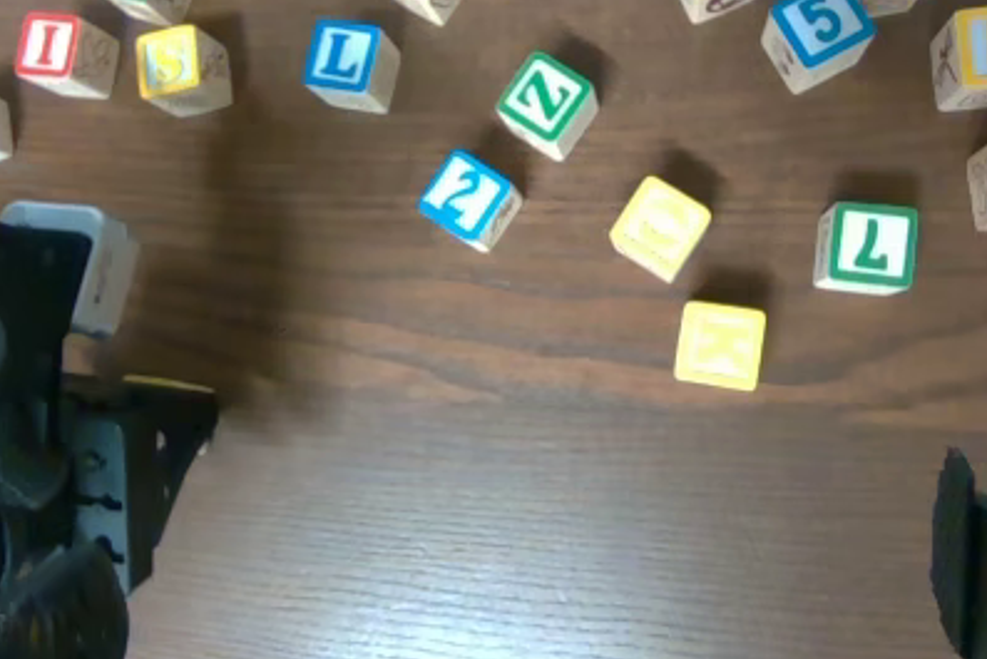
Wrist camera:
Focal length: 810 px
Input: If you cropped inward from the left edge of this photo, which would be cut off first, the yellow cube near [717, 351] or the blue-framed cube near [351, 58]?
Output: The blue-framed cube.
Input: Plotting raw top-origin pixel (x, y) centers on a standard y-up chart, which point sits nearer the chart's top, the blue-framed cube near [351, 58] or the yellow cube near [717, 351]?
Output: The yellow cube.
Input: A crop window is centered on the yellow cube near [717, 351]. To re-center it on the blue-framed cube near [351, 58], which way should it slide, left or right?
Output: Left.
